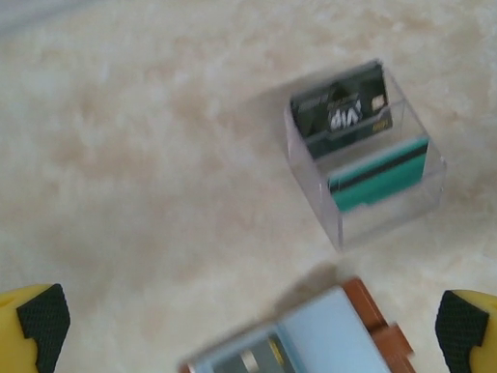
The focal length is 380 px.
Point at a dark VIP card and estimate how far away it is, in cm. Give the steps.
Location: (330, 113)
Endpoints: (298, 130), (386, 92)
Size in the image = sqrt((386 - 298)^2 + (130 - 92)^2) = 96 px
Actual size: about 8.5 cm
Depth = focal length * actual size / size in the image = 380 * 8.5 / 96 = 33.6 cm
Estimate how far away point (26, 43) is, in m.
0.459
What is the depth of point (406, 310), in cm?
30.3
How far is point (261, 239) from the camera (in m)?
0.335
